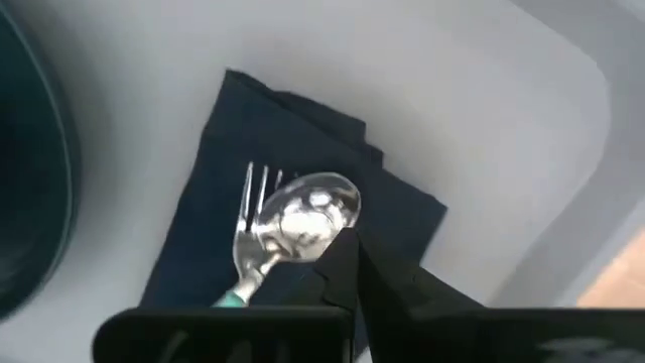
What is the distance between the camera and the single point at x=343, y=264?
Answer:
77 mm.
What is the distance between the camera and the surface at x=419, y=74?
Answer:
148 mm.
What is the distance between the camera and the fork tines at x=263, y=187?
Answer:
152 mm.
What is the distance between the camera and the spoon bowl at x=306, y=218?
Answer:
151 mm.
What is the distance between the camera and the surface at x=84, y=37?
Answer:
146 mm.
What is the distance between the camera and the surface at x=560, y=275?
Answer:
156 mm.
